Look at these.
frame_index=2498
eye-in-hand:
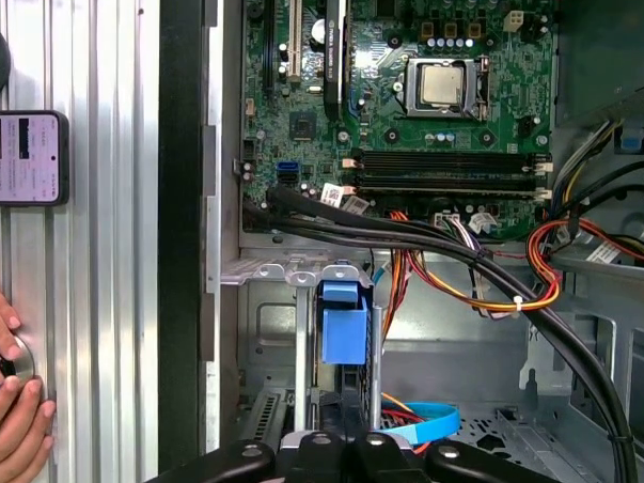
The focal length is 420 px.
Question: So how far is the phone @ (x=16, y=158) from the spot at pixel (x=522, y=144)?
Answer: Approximately 41.9 centimetres

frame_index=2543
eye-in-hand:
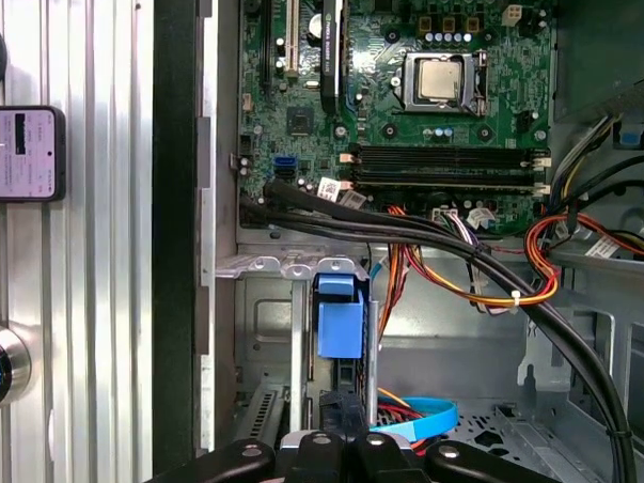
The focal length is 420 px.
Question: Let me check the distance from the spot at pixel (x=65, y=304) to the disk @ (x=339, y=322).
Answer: Approximately 28.5 centimetres

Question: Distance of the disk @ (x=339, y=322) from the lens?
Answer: Approximately 20.2 centimetres

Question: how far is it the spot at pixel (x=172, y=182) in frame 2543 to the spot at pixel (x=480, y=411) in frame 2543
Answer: Approximately 31.3 centimetres

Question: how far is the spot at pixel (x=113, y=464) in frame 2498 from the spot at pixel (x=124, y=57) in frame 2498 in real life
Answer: Approximately 35.8 centimetres

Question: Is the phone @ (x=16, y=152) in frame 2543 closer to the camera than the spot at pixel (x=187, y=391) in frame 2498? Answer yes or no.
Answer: No

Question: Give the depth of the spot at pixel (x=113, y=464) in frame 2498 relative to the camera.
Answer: Approximately 37.1 centimetres

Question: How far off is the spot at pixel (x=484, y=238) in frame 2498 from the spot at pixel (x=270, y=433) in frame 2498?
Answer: Approximately 21.9 centimetres

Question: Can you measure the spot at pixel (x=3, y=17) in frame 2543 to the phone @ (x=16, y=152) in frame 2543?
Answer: Approximately 11.7 centimetres

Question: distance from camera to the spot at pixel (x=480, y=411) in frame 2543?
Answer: Approximately 35.6 centimetres

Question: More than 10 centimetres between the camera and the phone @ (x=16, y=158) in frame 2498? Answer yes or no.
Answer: Yes

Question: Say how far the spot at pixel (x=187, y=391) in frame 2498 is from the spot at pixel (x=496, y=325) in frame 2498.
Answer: Approximately 27.0 centimetres

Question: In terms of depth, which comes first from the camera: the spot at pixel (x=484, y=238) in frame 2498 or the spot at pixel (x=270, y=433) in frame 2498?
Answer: The spot at pixel (x=270, y=433) in frame 2498

